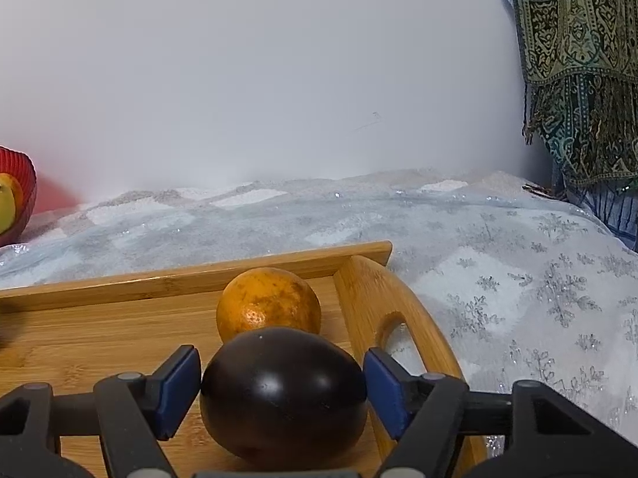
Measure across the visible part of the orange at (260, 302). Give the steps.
Actual span ≈ 5.0 cm
Edge pixels: (217, 307), (316, 297)
Apparent span = √((316 - 217)² + (307 - 297)²) = 100 px
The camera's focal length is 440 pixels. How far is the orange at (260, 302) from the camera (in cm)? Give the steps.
Depth = focal length · actual span / apparent span = 440 · 5.0 / 100 = 22.0 cm
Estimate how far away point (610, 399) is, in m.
0.174
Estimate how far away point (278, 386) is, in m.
0.114
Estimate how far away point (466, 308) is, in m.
0.260
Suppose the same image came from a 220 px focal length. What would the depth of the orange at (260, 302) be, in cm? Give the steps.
Depth = focal length · actual span / apparent span = 220 · 5.0 / 100 = 11.0 cm
